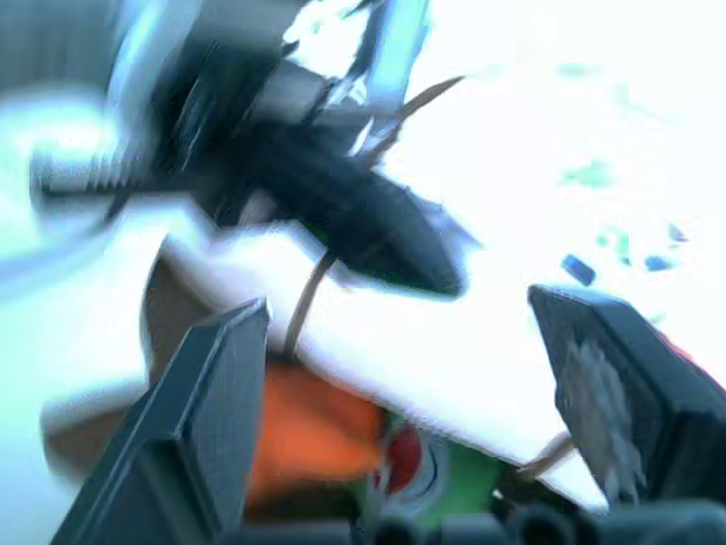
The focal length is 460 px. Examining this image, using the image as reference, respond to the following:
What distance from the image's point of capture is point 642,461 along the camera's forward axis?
68mm

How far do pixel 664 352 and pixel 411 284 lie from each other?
64mm

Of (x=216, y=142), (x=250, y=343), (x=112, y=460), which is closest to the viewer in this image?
(x=112, y=460)

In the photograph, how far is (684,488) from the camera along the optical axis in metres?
0.064

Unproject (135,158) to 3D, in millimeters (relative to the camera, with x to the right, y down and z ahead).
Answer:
(-61, -31, 123)

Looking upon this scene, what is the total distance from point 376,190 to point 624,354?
0.078m

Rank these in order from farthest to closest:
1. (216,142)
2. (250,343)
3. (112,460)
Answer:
1. (216,142)
2. (250,343)
3. (112,460)

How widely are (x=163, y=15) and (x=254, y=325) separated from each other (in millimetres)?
94

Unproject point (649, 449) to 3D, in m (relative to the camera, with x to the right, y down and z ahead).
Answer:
(0.041, 0.025, 0.066)

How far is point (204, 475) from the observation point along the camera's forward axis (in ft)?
0.219

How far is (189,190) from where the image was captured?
13.4 cm

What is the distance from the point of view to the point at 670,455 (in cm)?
6.4

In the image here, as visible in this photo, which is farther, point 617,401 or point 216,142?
point 216,142

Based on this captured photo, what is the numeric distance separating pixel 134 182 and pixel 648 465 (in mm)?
128

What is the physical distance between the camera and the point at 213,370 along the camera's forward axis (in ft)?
0.240

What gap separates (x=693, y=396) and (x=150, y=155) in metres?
0.130

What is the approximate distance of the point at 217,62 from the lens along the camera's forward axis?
122 mm

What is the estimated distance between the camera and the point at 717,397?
0.203ft

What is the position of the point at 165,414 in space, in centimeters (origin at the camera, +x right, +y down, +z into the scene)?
(-2.8, 2.0, 6.5)

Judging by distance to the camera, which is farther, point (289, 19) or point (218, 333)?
point (289, 19)

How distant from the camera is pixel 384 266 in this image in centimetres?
12.6

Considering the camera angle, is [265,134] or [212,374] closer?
[212,374]

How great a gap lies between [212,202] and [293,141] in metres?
0.031
